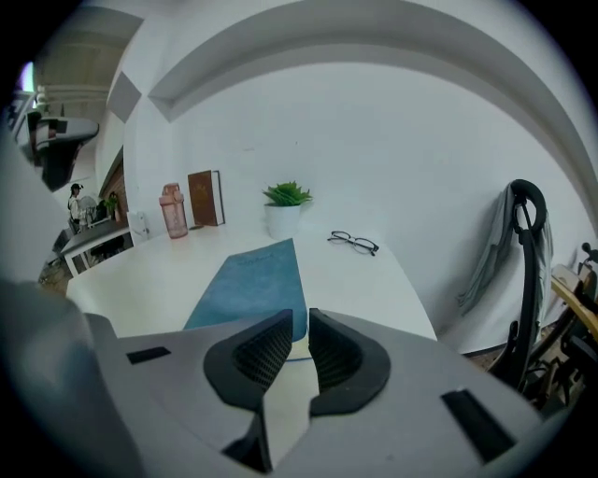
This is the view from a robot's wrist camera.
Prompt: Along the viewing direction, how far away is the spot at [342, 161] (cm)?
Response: 37.0 centimetres or so.

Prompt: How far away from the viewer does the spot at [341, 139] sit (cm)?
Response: I'd estimate 34.8 centimetres.

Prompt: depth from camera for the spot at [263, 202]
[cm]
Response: Close to 48.6 centimetres.

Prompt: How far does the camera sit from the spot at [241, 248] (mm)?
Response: Around 357 millimetres.

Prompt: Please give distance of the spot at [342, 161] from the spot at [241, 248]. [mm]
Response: Roughly 376 millimetres in a straight line.

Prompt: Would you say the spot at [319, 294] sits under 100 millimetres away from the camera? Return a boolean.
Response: False

